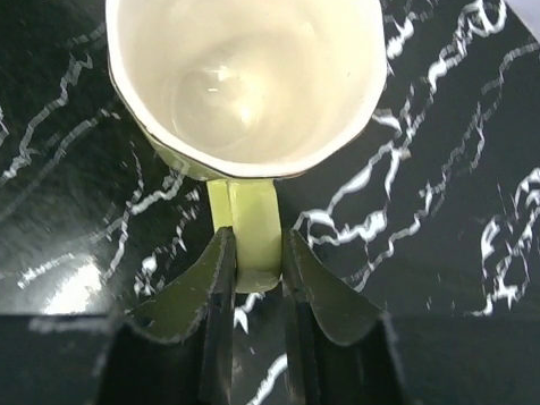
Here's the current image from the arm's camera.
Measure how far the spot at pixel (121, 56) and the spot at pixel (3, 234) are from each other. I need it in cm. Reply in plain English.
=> Going straight from the spot at pixel (121, 56) to the spot at pixel (3, 234) covers 13.6 centimetres.
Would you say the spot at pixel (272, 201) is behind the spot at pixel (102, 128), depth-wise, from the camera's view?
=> No.
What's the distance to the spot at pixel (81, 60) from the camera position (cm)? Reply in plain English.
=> The z-distance from the camera to the spot at pixel (81, 60) is 21.6 centimetres.
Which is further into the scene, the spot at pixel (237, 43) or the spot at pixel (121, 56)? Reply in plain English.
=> Of the pair the spot at pixel (237, 43) and the spot at pixel (121, 56), the one farther out is the spot at pixel (237, 43).
